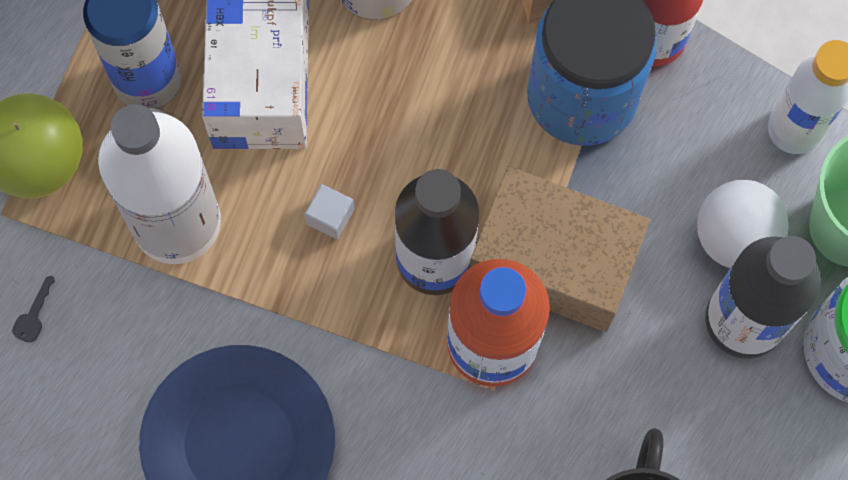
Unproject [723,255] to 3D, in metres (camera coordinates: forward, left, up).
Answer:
(1.240, -0.219, -0.011)

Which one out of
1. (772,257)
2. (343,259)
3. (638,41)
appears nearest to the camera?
(772,257)

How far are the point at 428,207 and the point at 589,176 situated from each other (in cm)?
22.0

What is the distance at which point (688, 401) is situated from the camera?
49.31 inches

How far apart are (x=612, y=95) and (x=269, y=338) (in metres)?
0.31

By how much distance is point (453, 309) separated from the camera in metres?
1.16

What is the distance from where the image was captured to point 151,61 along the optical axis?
4.035ft

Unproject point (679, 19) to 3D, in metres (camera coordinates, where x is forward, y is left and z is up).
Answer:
(1.243, -0.187, 0.162)

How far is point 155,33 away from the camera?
1203mm

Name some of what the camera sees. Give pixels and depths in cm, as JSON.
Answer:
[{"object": "block", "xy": [329, 211], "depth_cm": 126.2}, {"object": "can", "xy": [134, 50], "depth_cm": 120.0}]

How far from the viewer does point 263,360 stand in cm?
124.5

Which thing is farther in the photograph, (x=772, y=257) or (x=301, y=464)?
(x=301, y=464)

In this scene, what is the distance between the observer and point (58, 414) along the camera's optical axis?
49.07 inches

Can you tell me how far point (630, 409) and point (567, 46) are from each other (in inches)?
10.71

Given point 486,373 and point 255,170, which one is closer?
point 486,373

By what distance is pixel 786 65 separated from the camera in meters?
2.23

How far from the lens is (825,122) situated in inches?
49.04

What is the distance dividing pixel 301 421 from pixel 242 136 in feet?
0.72
